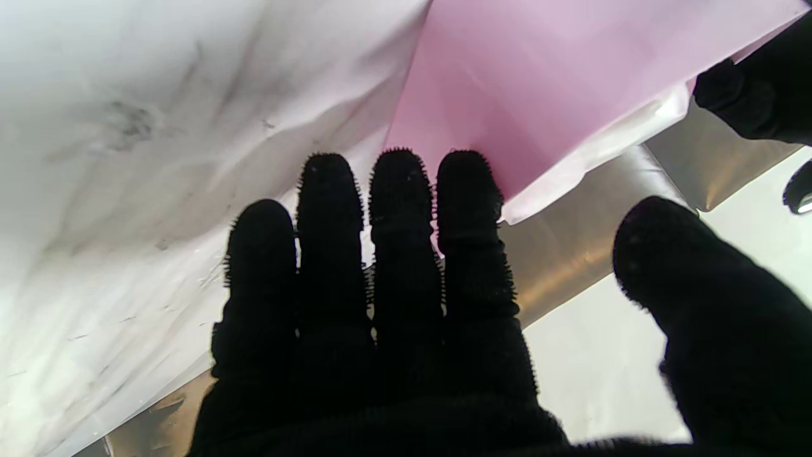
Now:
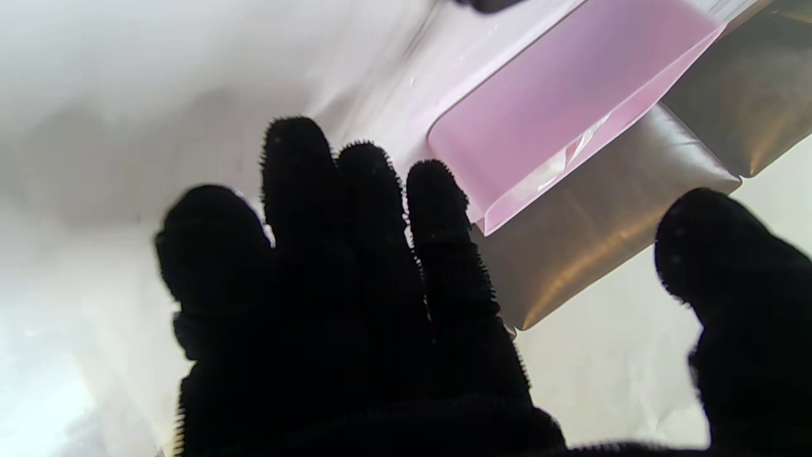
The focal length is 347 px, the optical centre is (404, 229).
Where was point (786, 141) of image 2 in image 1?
[738, 180]
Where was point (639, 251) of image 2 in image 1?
[603, 277]
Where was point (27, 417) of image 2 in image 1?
out of view
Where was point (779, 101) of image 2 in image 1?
[733, 141]
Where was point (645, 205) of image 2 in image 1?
[610, 228]
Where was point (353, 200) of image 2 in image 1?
moved
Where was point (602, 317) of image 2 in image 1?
[563, 347]
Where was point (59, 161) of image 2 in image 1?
out of view
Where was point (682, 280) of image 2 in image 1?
on the gripper
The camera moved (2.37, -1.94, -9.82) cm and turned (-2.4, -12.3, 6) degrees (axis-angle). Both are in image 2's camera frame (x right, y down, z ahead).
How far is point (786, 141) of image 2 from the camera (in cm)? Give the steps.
Match in image 1: (738, 180)
Lens distortion: too large to triangulate
Estimated depth ≈ 45.9 cm
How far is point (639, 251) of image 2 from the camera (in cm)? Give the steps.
Match in image 1: (603, 277)
Lens distortion: small
Corrected for the turn = (603, 277) rotated by (2.4, 12.3, -6) degrees = (721, 240)
Parallax in x = 721 - 639 = 82 px
Pixels from centre = 721 - 404 = 317 px
Depth = (focal length * move right - pixels from centre * move ahead) / parallax = (347 * 2.37 - 317 * (-9.82)) / 82 = (822.39 - (-3112.94)) / 82 = 3935.33 / 82 = 48.0 cm
